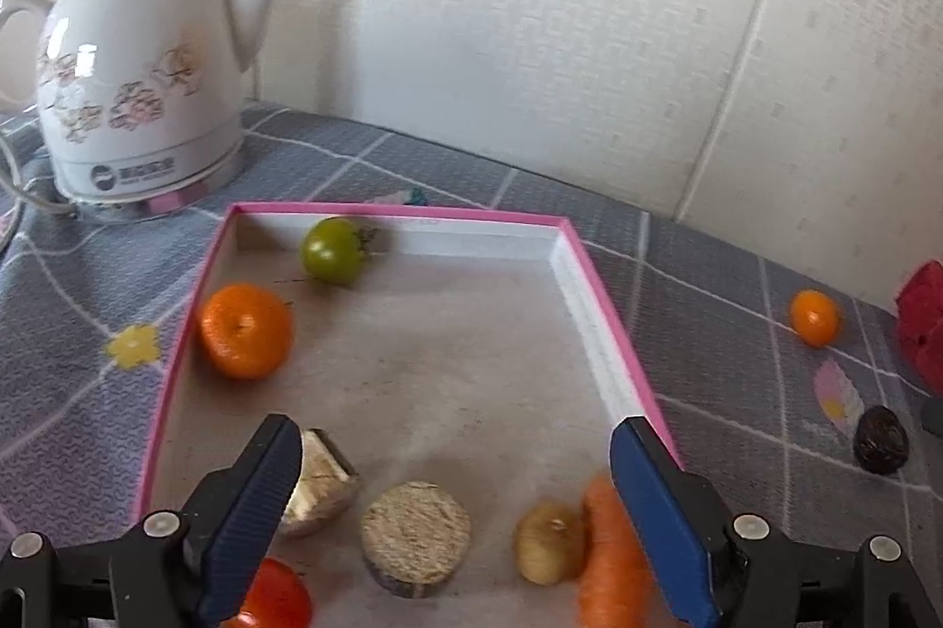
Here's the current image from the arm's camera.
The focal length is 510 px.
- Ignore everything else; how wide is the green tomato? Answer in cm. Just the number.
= 3.1
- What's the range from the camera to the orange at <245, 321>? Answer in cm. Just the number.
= 18.9
